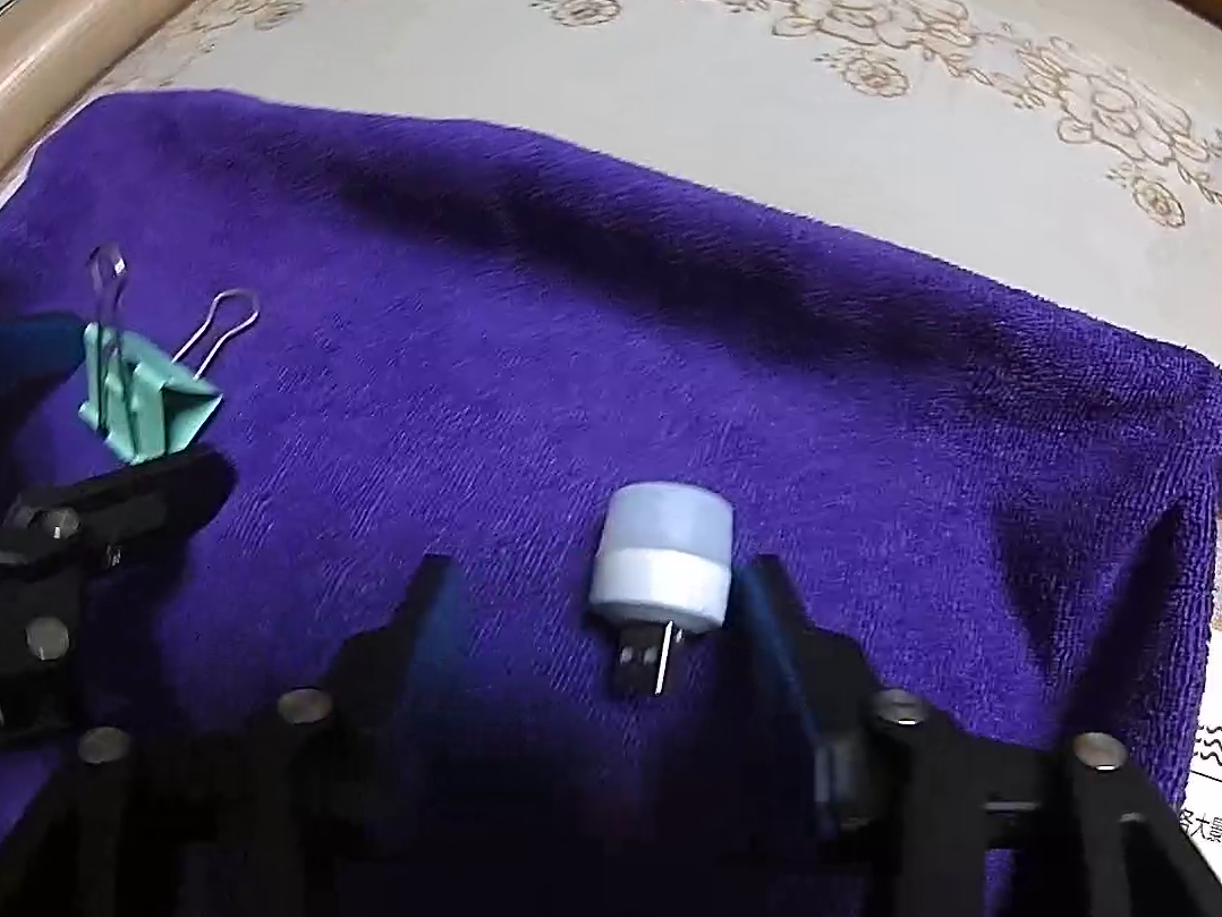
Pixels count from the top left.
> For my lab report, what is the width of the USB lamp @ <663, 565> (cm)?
2.3 cm
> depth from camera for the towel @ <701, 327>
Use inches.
5.7 in
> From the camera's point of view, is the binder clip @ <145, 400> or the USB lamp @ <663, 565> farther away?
the binder clip
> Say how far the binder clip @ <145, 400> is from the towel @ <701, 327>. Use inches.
5.0 in
